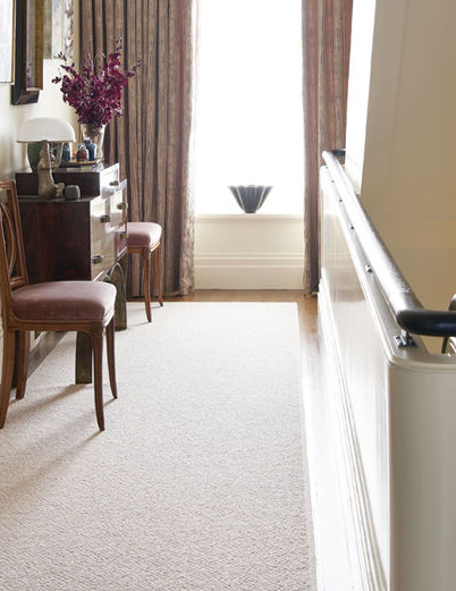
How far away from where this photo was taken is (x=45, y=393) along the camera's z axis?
4680 millimetres

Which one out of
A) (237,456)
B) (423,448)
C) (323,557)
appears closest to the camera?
(423,448)

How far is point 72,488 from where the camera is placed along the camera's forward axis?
141 inches

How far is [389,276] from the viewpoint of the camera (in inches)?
85.4

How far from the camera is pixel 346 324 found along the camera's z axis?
12.4 ft

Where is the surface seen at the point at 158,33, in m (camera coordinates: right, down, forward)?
(-0.43, -1.63, 6.52)

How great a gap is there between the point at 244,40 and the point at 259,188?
0.97 m

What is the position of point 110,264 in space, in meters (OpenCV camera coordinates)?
(-0.56, -0.15, 5.16)

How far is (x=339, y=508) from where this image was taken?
3.36 metres

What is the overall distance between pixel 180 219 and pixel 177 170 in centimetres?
31

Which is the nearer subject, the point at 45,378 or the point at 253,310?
the point at 45,378

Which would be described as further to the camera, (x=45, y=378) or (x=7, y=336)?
(x=45, y=378)

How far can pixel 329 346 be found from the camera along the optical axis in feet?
15.9

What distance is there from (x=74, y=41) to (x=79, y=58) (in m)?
0.15

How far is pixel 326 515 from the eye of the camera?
10.9 ft

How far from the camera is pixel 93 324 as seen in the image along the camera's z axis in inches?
164

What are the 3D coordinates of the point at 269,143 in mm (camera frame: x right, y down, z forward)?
(272, -998, 6932)

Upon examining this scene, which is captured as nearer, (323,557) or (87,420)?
(323,557)

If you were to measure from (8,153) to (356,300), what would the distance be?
2.28 meters

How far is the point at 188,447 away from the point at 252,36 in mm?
3594

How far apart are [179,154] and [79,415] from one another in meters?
2.69

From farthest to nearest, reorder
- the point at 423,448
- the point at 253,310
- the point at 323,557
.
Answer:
the point at 253,310 > the point at 323,557 > the point at 423,448

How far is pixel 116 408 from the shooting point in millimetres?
4428
